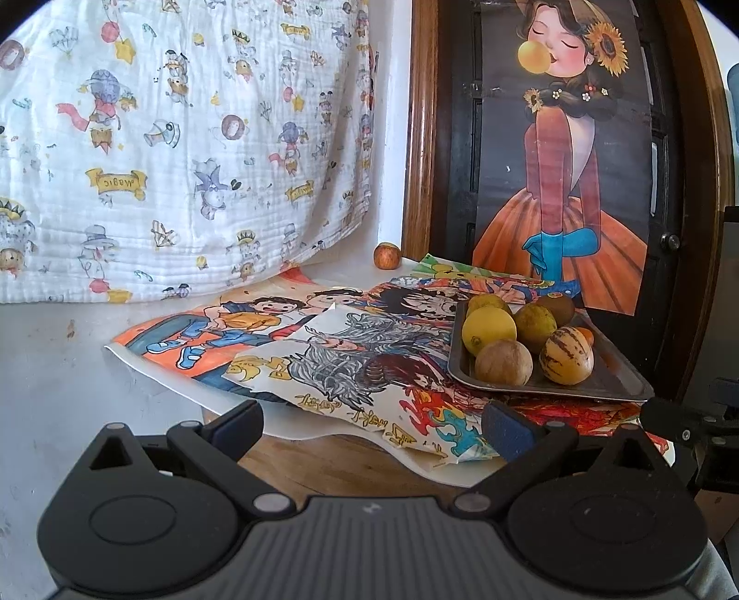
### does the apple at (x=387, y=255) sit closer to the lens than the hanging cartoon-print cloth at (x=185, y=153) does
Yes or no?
No

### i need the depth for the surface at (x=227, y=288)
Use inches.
16.6 inches

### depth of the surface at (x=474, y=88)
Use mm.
879 millimetres

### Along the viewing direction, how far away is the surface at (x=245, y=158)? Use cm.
38.1 centimetres

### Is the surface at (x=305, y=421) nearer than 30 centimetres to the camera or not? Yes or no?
Yes

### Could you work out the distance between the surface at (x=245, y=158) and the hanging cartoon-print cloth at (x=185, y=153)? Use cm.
9.4 centimetres

